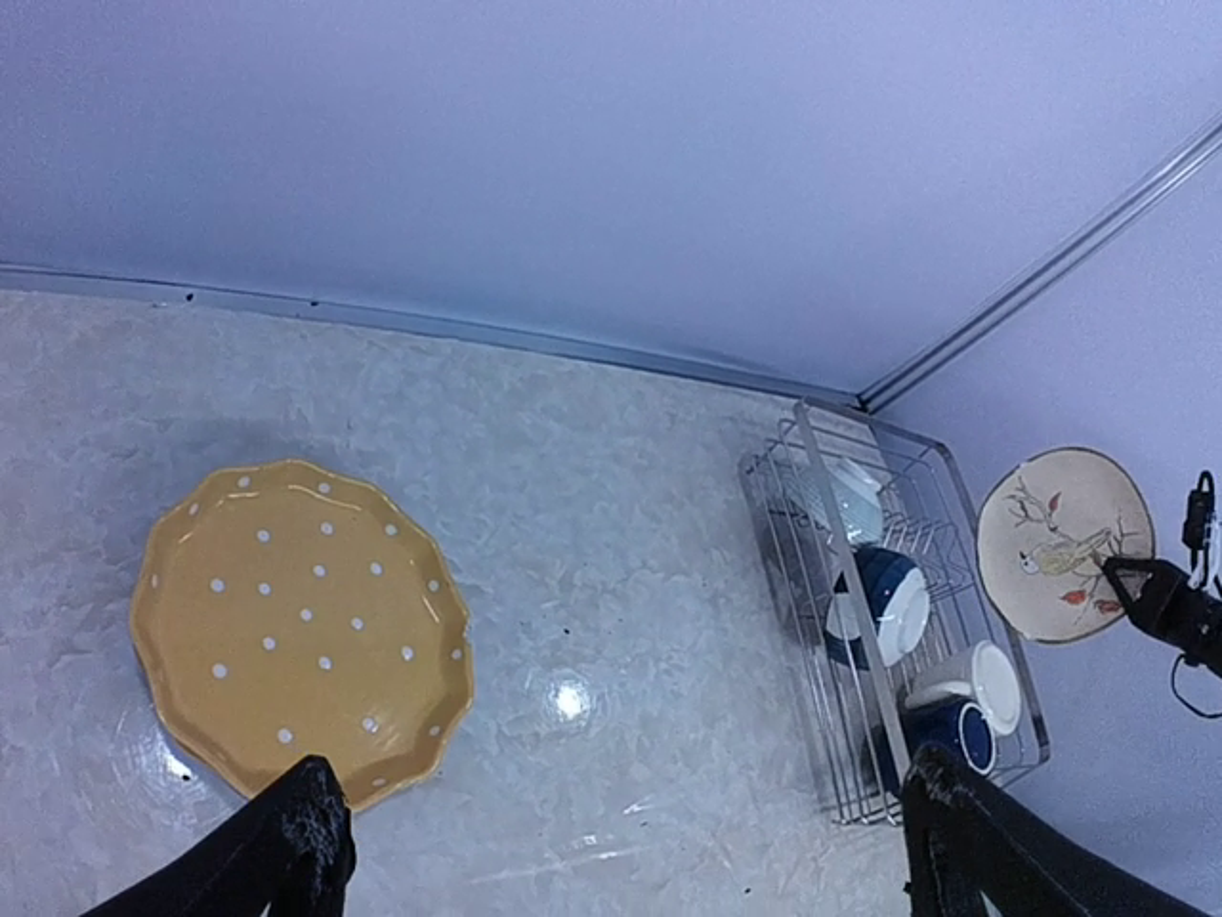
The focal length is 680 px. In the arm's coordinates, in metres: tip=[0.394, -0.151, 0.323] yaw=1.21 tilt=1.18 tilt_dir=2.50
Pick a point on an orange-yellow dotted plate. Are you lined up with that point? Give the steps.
Orange-yellow dotted plate: pixel (298, 612)
Spot straight below the gripper: (304, 843)
Offset right in the picture ≈ -0.029 m
Offset up in the picture ≈ 0.119 m
Picture right, in the arm's axes = (cos(yaw), sin(yaw)) = (cos(1.21), sin(1.21)) = (0.353, 0.936)
Picture up, in the arm's axes = (-sin(yaw), cos(yaw)) = (-0.936, 0.353)
Move = offset right × picture right + offset up × picture up = -0.029 × (0.353, 0.936) + 0.119 × (-0.936, 0.353) = (-0.122, 0.015) m
New position = tip + move = (0.394, -0.151) + (-0.122, 0.015) = (0.272, -0.136) m
Length of the move = √((-0.122)² + 0.015²) = 0.123 m
Lined up (within 0.02 m)? 0.123 ≥ 0.02, so no
